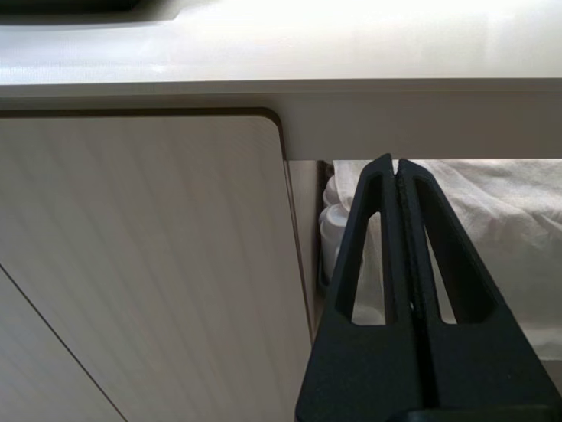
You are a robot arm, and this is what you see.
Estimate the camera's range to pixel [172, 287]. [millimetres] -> ~727 millimetres
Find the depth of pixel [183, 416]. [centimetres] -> ~105.2 centimetres
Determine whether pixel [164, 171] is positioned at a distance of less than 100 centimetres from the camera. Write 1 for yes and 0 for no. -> 1
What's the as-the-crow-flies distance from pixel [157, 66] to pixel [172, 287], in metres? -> ~0.329 metres
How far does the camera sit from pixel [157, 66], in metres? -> ~0.517 metres
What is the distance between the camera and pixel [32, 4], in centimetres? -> ~63.9 centimetres
